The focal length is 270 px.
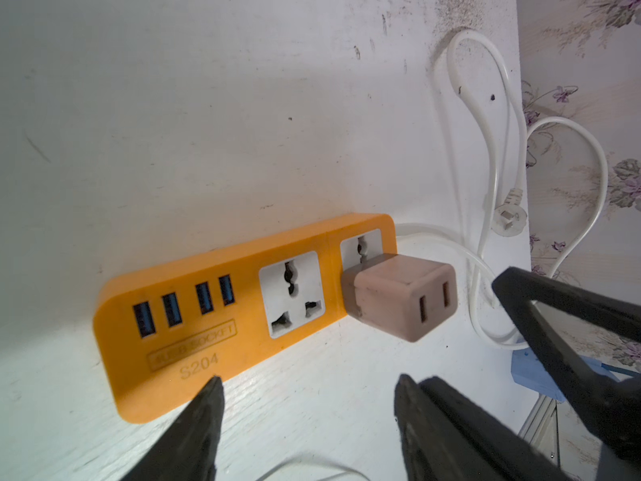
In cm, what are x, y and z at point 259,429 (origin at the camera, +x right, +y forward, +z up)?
(-3.7, 16.1, -10.6)

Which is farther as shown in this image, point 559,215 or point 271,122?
point 559,215

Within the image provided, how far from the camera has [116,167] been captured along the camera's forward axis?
4.51 inches

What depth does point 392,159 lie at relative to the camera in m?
0.22

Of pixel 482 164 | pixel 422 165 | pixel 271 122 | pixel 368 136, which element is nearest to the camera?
pixel 271 122

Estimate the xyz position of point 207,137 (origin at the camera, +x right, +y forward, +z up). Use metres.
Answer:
(-0.058, 0.135, 0.049)

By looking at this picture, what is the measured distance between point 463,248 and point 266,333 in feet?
0.74

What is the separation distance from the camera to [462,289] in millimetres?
294

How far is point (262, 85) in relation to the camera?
15.0cm

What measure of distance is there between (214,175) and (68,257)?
6.9 centimetres

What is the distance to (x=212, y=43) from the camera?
0.13 meters

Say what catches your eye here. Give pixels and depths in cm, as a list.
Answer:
- laptop charger [393,299]: 12.3 cm
- orange power strip [189,333]: 10.7 cm

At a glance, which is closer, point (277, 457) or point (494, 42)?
point (277, 457)

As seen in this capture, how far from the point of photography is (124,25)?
113 millimetres

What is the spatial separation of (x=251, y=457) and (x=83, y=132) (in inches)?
7.06

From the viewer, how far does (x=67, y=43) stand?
103 millimetres

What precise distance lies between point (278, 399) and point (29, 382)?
11.7cm

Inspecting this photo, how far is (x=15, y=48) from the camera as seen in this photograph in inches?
3.75
